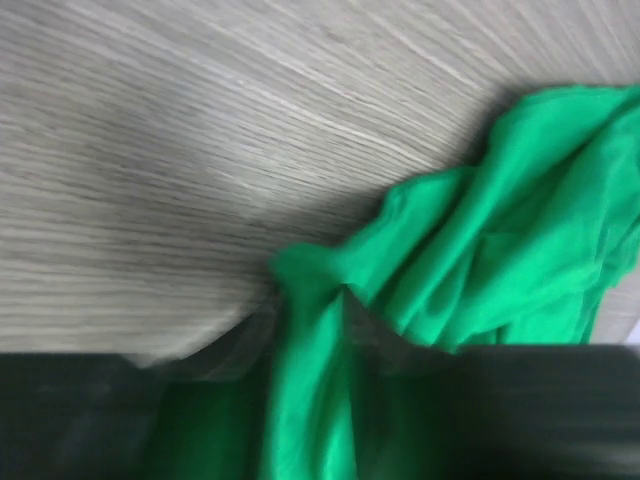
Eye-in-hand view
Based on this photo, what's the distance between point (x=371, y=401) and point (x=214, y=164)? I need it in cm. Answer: ~8.2 centimeters
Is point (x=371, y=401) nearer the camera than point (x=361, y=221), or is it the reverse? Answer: point (x=371, y=401)
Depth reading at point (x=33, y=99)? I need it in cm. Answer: ~8.7 centimeters
